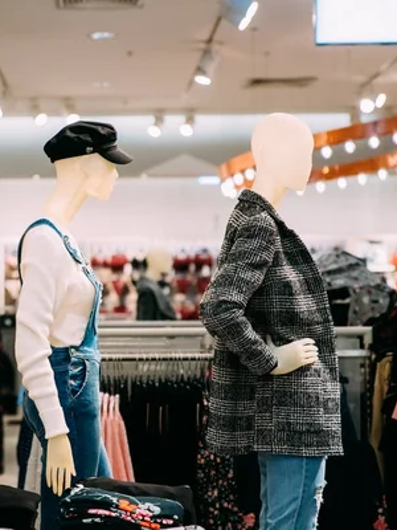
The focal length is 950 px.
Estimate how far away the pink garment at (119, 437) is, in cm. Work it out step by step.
Endpoints: (105, 393), (123, 481)
Actual size: about 33.8 cm
Size in the image = sqrt((123 - 105)^2 + (481 - 393)^2) = 90 px
Distance = focal length * actual size / size in the image = 950 * 33.8 / 90 = 356.8 cm
